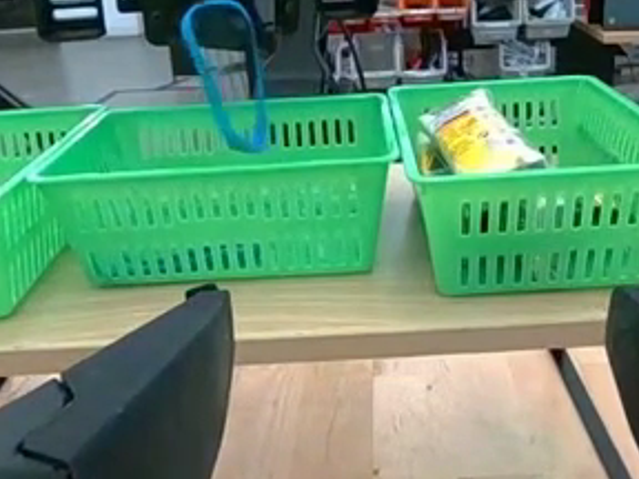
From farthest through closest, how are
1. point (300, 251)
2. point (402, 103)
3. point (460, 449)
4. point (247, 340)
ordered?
point (460, 449) → point (402, 103) → point (300, 251) → point (247, 340)

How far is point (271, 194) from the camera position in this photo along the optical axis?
295 millimetres

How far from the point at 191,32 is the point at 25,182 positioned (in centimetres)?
10.1

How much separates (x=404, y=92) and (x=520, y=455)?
219mm

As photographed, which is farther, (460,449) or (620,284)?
(460,449)

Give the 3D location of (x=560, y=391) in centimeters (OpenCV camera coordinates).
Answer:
(15.8, 9.9, 46.8)

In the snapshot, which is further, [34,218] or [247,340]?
[34,218]

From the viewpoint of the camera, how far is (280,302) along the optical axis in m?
0.300

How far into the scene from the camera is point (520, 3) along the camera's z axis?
206.1cm

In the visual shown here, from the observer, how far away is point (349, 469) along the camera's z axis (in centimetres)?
42.1

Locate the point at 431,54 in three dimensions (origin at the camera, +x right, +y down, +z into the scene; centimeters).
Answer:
(35.1, -57.9, 218.4)

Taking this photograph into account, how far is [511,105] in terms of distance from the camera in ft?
1.278

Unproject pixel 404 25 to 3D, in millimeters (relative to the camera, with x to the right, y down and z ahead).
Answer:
(263, -657, 2143)

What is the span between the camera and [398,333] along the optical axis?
0.908 ft

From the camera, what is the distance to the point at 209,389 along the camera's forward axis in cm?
9.4

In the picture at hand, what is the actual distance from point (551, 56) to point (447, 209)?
6.836 ft

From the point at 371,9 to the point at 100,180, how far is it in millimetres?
198

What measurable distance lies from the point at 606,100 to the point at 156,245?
233mm

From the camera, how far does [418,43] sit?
7.164ft

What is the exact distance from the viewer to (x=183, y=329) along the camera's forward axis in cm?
8.9

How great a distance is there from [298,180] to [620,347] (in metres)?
0.200

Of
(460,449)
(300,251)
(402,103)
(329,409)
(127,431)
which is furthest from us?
(329,409)

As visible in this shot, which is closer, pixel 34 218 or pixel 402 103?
pixel 34 218
